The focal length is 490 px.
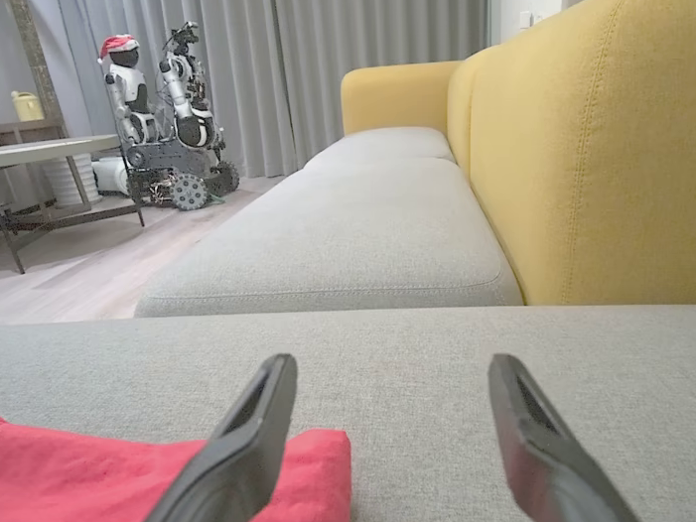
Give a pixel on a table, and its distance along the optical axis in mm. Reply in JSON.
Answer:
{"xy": [18, 155], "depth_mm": 2059}

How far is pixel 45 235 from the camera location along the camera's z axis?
269.1cm

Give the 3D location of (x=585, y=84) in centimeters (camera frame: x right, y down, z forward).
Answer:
(25.5, -18.8, 53.5)

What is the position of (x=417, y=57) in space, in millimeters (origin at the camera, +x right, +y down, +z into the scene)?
(483, -1379, 3532)

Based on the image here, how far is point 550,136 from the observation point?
59.6 cm

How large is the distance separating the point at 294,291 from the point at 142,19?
376.2cm

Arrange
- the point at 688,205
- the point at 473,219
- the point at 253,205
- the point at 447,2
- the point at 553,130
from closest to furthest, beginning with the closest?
1. the point at 688,205
2. the point at 553,130
3. the point at 473,219
4. the point at 253,205
5. the point at 447,2

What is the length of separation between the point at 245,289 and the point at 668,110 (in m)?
0.547

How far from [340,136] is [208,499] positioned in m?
3.812

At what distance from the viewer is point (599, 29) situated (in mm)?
528

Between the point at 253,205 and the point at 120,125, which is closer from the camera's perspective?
the point at 253,205

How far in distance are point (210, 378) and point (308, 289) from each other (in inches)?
12.27

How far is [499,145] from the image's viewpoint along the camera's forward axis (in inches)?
37.37

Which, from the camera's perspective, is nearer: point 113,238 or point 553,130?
point 553,130

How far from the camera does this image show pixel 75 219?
8.360 feet

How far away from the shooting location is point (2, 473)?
24.5 cm

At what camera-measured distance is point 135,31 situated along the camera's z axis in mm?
3782

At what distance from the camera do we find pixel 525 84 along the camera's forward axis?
75.9cm
